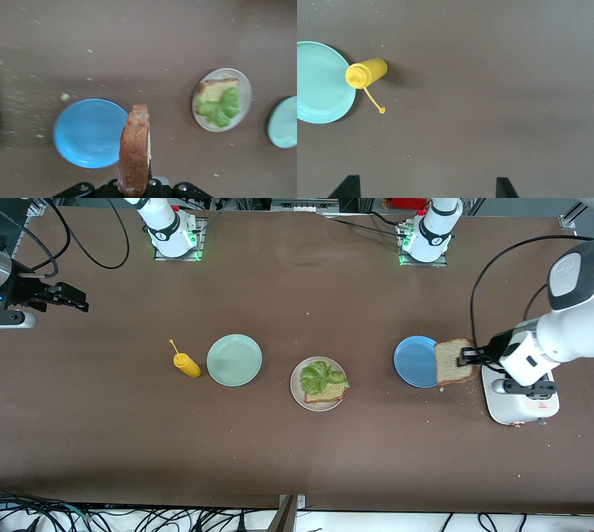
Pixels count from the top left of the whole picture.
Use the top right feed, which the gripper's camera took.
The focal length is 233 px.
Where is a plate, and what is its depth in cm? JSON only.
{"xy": [309, 81], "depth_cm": 56.1}
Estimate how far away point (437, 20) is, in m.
0.534
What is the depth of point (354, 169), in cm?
63.4
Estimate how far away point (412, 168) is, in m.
0.636
